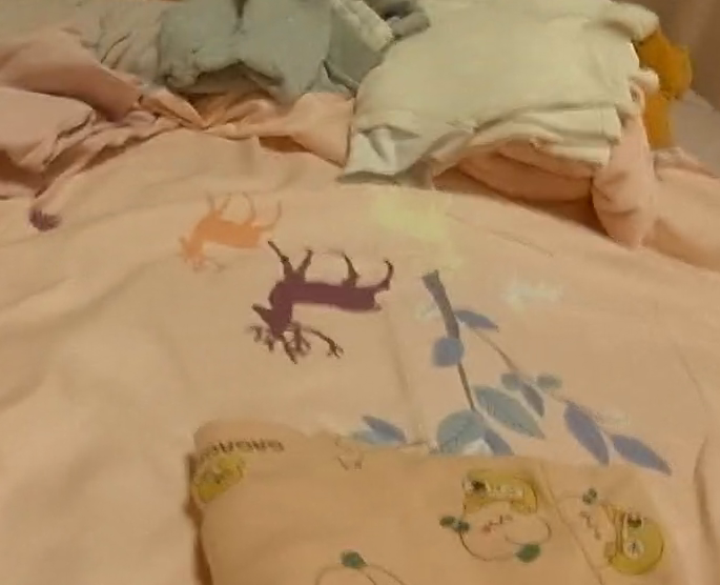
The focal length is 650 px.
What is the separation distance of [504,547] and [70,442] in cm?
17.6

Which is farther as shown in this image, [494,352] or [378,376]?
[494,352]

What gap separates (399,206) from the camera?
0.489 meters

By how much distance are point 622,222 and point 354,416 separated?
0.366 metres

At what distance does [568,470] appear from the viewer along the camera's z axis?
26.9cm

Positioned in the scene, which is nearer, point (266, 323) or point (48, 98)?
point (266, 323)

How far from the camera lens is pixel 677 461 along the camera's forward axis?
354mm

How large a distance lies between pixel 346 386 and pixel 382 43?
39.4cm

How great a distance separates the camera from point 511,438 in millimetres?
322

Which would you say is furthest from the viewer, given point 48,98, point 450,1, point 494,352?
point 450,1

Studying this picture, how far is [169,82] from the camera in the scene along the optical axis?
53.8 centimetres

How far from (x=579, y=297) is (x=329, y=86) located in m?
0.288

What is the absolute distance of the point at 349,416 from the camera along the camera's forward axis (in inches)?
11.94

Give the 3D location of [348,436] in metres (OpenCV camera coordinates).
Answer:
(-0.005, 0.066, 0.292)

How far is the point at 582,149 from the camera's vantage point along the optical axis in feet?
1.692

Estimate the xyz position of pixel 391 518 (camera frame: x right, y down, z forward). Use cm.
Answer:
(1.2, 7.9, 21.9)

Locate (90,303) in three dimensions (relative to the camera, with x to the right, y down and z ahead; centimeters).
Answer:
(-13.7, 0.1, 31.5)

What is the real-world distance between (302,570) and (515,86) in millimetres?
459

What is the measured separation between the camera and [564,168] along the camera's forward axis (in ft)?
1.786

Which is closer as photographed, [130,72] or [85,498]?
[85,498]

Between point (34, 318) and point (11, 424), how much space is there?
0.242 feet

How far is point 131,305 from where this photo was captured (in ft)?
1.061

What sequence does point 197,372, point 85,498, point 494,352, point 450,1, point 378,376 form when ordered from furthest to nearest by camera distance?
point 450,1
point 494,352
point 378,376
point 197,372
point 85,498
